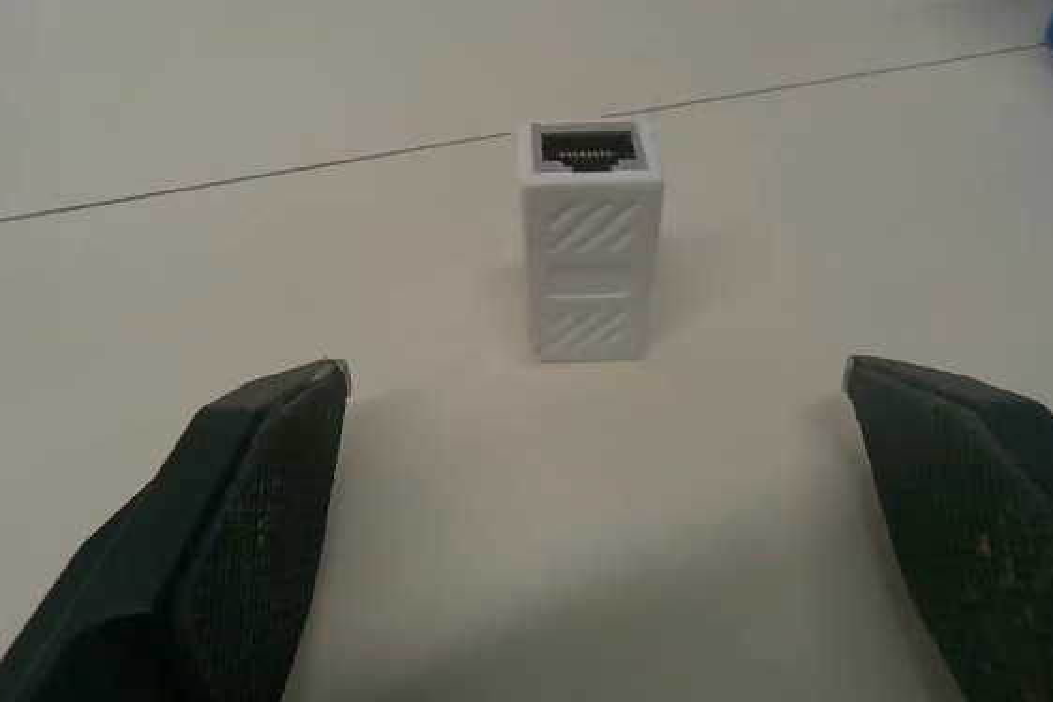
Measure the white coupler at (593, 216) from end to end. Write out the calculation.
Physical span ≈ 3.8 cm
Edge pixels: (589, 122), (601, 360)
Span in pixels = sqrt((601 - 589)^2 + (360 - 122)^2) = 238 px
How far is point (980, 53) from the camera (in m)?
0.191
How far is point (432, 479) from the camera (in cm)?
10.5
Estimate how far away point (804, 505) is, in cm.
10.1
